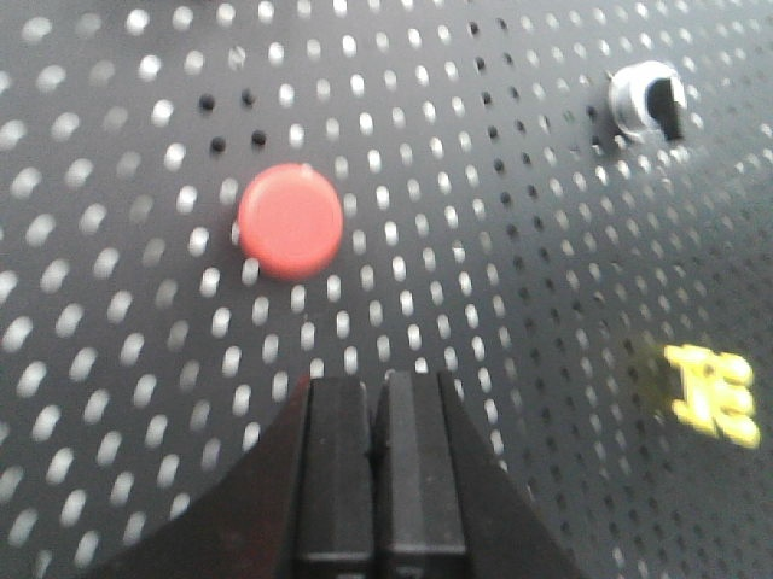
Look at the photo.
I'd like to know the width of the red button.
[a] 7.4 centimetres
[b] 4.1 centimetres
b
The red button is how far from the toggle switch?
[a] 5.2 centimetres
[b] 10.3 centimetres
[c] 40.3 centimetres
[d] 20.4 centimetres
d
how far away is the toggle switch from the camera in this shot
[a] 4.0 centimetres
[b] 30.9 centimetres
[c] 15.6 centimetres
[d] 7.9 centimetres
b
